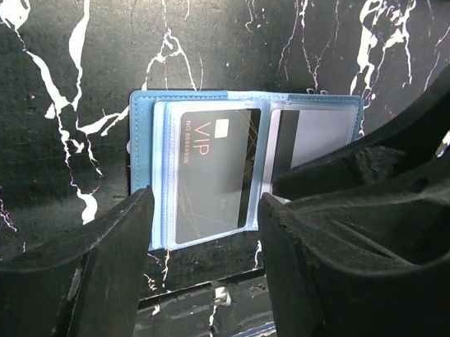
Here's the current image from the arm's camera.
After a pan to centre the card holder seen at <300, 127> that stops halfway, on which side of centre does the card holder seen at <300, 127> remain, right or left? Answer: Right
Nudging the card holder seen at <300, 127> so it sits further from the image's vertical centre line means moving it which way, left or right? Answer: Right
